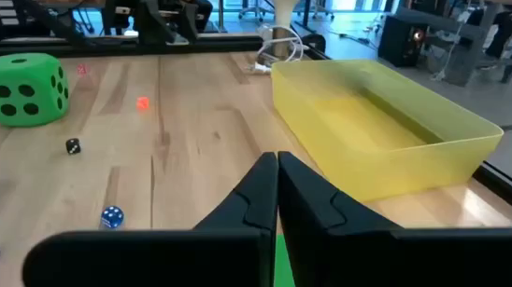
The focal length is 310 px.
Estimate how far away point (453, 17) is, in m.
3.219
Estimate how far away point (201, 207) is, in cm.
29.4
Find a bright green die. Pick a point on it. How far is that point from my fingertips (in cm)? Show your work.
Where the fingertips would meet: pixel (284, 170), depth ≈ 10.9 cm
Bright green die: pixel (23, 82), depth ≈ 37.2 cm
Forward = object depth - fingertip depth = 37.2 - 10.9 = 26.3 cm
Right of the fingertips ≈ -29.5 cm
Down from the fingertips ≈ -6.3 cm
Distance = √(forward² + right² + down²) = √(26.3² + (-29.5)² + (-6.3)²) = 40.0 cm
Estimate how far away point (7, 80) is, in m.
0.367
